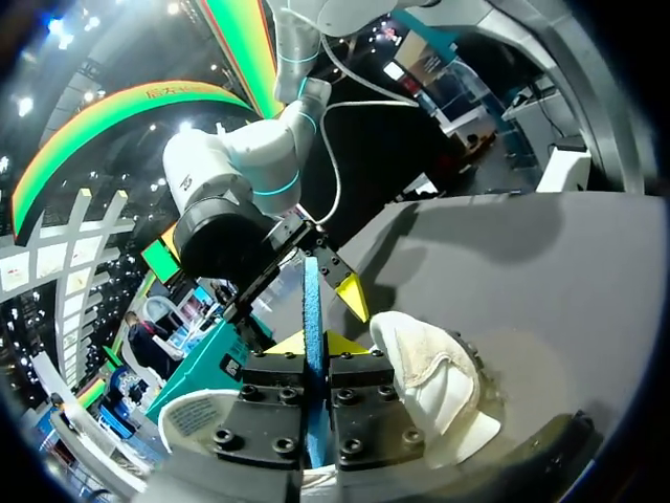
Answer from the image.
Prompt: Find the distance between point column 274, row 144 and the camera. (Unit: m) A rough figure will do. Just the number.
Response: 0.3

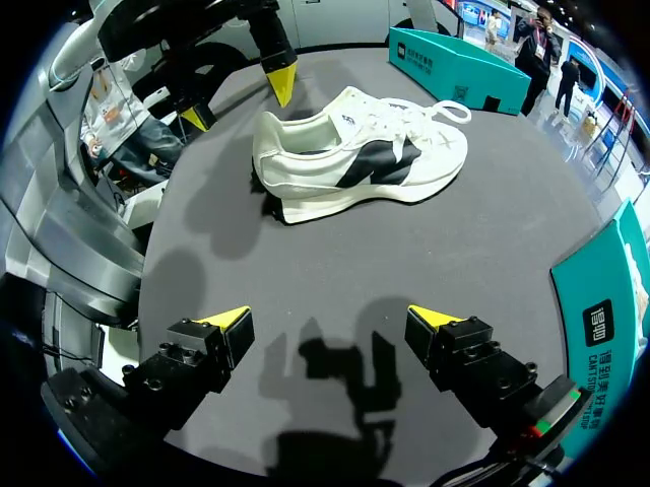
Prompt: Find the distance between the shoe at column 356, row 152 and the camera. (Unit: m) A rough figure will do. Just the number.
Response: 0.2

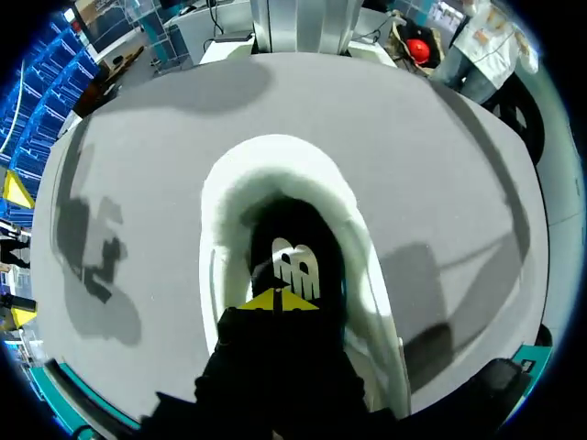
Prompt: Find the distance between point column 303, row 142 and the camera. (Unit: m) A rough figure will do. Just the number.
Response: 0.2

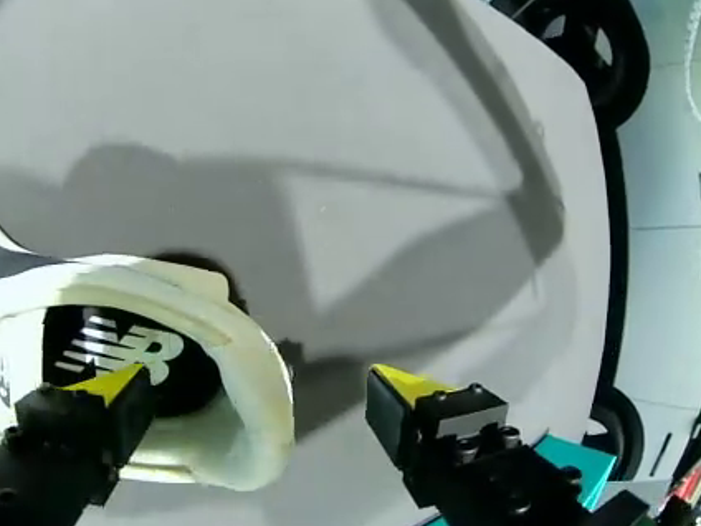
Prompt: Find the distance between point column 419, row 205 and the camera. (Unit: m) A rough figure will do. Just the number.
Response: 0.3

